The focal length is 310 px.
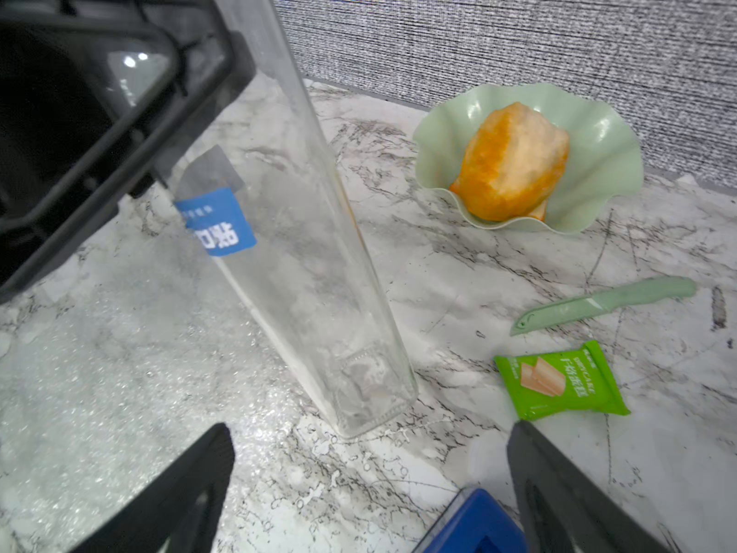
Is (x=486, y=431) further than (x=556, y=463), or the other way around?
(x=486, y=431)

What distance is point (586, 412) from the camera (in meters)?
0.250

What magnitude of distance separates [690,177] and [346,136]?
1.463 ft

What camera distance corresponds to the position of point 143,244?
1.408 ft

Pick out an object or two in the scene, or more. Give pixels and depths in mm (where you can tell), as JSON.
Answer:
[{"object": "bubble wrap", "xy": [103, 359], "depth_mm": 336}, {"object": "clear plastic container", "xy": [300, 267]}]

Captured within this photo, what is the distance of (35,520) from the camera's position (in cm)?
26.1

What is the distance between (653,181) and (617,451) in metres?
0.296

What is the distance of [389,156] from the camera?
1.488 ft

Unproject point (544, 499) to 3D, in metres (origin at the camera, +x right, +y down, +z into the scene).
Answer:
(0.045, 0.054, 0.082)

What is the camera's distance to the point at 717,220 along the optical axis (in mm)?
323

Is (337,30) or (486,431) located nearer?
(486,431)

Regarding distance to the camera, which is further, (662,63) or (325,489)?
(662,63)

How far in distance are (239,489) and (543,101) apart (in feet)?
1.633

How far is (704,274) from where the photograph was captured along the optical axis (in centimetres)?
29.6

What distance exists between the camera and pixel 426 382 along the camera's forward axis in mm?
278

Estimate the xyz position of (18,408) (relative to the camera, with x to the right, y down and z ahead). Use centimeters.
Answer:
(-35.9, 12.6, 31.8)

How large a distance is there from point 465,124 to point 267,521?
435 mm

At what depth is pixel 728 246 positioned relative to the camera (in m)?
0.307
